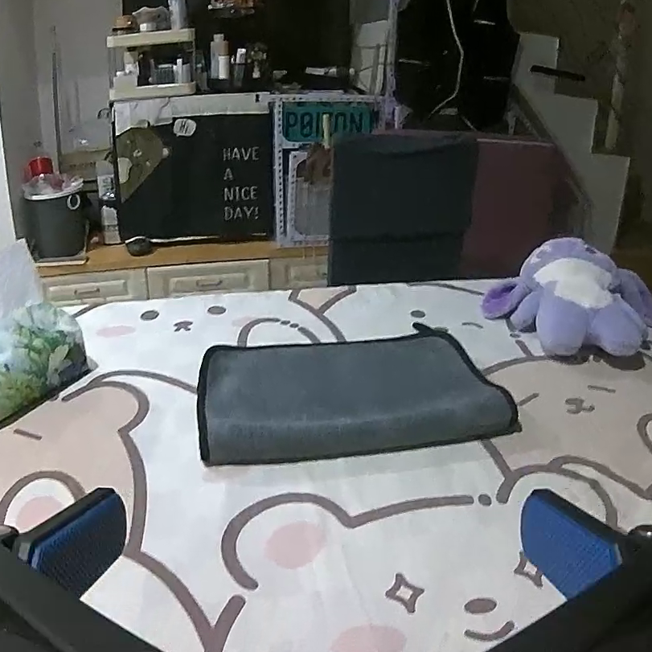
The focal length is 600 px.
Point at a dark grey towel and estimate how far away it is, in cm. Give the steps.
Pixel: (273, 404)
Edges: (198, 408), (488, 382)
Span in pixels = √((488 − 198)² + (408 − 382)²) = 291 px
Physical span ≈ 29.9 cm
Depth = focal length × physical span / span in pixels = 600 × 29.9 / 291 = 61.6 cm
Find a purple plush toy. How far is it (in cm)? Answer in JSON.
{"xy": [572, 295], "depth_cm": 70.6}
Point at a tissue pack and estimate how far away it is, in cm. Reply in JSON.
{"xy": [1, 350], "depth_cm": 54.0}
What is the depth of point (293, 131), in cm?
213.5
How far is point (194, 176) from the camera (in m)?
2.213
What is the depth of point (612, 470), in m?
0.522
